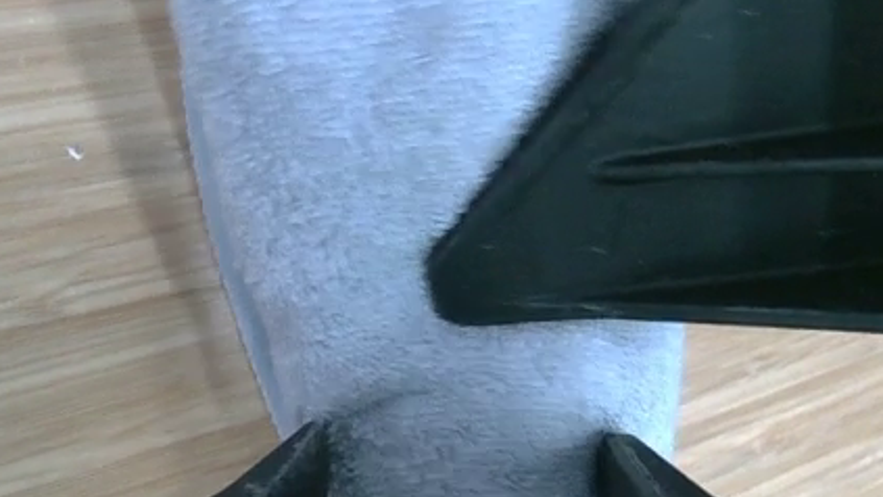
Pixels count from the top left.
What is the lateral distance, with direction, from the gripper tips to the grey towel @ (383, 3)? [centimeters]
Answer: 1.3 cm to the left
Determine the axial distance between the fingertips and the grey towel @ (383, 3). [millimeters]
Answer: about 44 mm
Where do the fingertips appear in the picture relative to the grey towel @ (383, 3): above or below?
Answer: below
